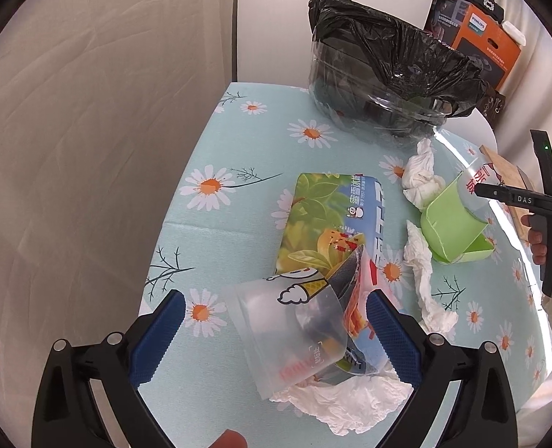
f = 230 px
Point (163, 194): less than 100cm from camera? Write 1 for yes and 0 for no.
1
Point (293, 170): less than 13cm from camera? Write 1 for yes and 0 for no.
0
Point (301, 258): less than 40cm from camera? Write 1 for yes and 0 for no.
1
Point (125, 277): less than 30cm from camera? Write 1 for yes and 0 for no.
0
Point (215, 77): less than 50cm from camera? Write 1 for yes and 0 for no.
0
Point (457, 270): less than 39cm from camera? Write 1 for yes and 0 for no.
1
